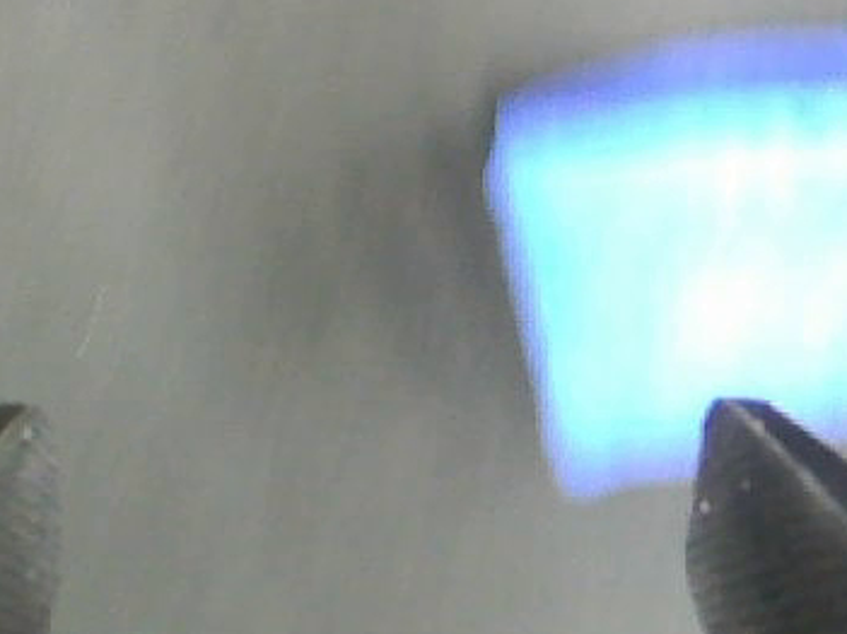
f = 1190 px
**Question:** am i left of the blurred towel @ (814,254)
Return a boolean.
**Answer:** True

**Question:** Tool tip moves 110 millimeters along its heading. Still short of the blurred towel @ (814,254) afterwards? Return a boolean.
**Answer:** True

